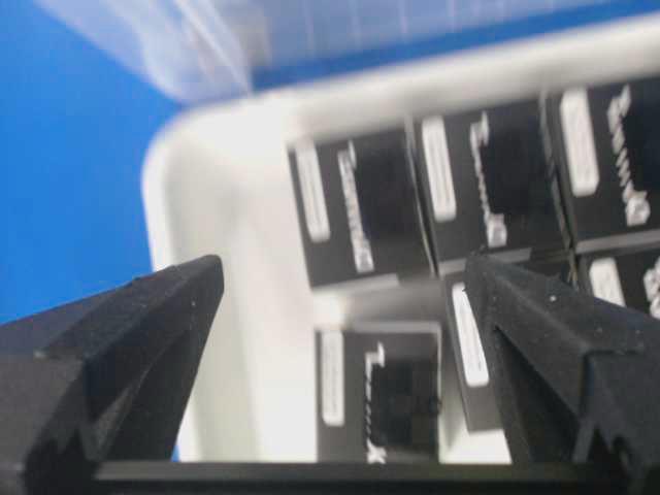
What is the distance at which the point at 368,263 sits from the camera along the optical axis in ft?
0.809

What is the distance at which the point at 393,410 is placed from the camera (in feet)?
0.804

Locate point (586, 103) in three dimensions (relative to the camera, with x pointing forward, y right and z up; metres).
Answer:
(0.239, 0.093, 0.055)

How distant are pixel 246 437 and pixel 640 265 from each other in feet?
0.581

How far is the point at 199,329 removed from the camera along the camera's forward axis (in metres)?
0.139

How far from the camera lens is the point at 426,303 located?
29.3 cm

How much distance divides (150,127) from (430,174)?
5.76 inches

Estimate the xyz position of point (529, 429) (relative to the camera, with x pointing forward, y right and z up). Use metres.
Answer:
(0.121, 0.037, -0.031)

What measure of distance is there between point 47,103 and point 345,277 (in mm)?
186

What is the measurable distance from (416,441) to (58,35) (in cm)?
25.7

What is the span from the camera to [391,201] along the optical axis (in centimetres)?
24.7

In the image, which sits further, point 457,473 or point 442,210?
point 442,210

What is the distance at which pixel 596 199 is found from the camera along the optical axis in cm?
23.6

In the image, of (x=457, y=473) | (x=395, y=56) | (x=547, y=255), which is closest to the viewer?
(x=457, y=473)

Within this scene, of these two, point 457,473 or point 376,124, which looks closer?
point 457,473

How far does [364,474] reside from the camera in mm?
74

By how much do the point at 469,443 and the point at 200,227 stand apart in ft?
0.491

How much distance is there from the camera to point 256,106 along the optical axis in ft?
0.890

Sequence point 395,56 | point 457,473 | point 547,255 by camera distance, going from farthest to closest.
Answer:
point 395,56 > point 547,255 > point 457,473

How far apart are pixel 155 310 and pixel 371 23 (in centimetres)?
21.6

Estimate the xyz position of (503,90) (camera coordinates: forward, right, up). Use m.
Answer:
(0.261, 0.069, 0.065)

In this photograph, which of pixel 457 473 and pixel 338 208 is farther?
pixel 338 208

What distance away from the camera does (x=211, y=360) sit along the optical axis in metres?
0.292
